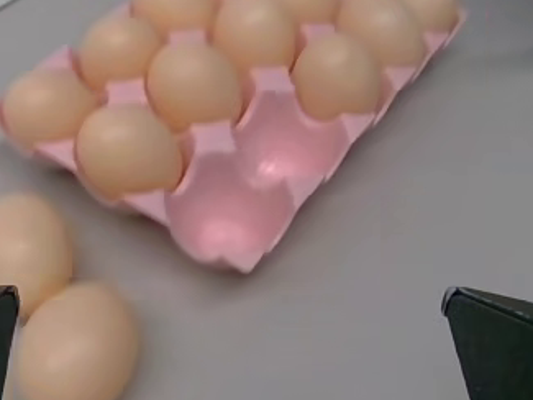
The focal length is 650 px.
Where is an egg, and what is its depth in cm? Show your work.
Pixel: (81, 340)
Endpoints: (32, 318), (126, 386)
Size in pixels = sqrt((126 - 32)**2 + (386 - 318)**2) = 116 px
Real size ~ 3.7 cm
Distance = focal length * real size / size in pixels = 650 * 3.7 / 116 = 20.7 cm
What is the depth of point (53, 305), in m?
0.196
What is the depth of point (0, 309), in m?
0.095
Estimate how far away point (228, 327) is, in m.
0.232
